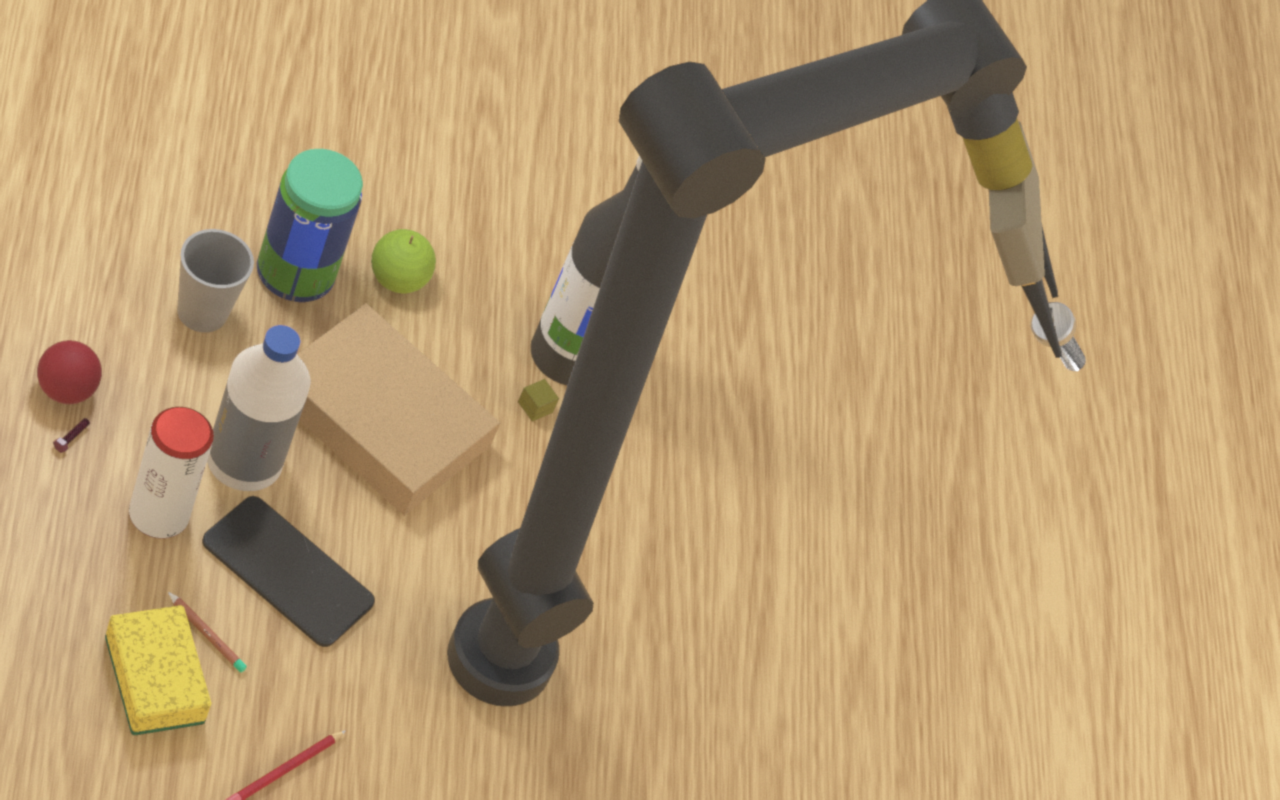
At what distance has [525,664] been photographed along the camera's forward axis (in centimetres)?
261.4

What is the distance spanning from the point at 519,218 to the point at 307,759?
65.3 cm

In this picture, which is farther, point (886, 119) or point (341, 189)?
point (886, 119)

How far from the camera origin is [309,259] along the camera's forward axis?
108.57 inches

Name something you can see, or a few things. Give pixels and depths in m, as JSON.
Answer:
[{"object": "bolt", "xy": [70, 436], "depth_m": 2.651}, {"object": "can", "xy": [171, 472], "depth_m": 2.542}]

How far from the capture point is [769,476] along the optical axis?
285.5 centimetres

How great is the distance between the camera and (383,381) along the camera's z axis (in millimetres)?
2743

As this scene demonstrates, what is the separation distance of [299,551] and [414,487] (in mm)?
118

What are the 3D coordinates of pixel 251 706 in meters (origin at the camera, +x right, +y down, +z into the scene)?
(-0.329, 0.260, 2.559)

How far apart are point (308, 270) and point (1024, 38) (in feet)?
3.079

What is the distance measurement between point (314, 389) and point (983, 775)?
2.285 ft

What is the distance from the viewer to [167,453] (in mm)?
2523

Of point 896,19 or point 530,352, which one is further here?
point 896,19

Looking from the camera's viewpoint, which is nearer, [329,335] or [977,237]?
[329,335]

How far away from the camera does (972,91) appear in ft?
7.946

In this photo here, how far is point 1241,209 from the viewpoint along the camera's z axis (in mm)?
3243

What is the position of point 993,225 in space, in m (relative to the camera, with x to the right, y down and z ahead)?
(0.290, -0.143, 2.482)

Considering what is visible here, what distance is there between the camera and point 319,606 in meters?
2.624
